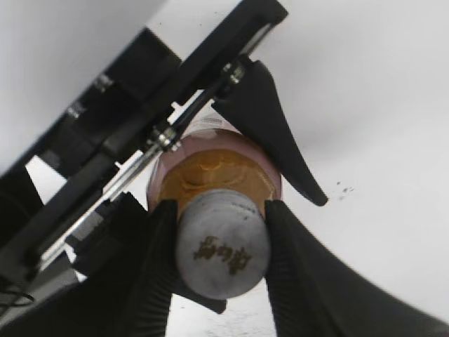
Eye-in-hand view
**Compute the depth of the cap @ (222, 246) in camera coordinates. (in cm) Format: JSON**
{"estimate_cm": 9.5}

